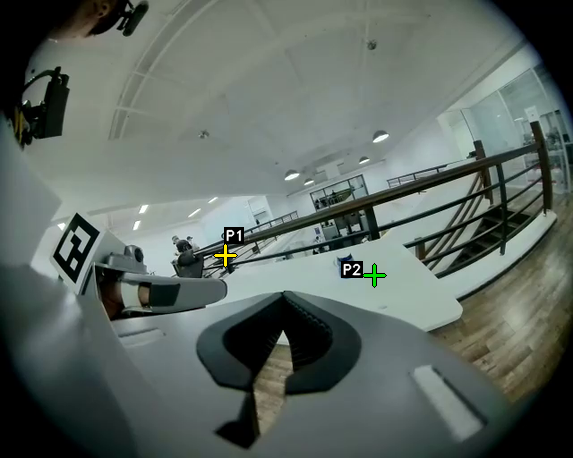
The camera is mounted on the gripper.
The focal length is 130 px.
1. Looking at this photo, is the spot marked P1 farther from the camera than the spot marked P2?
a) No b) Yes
b)
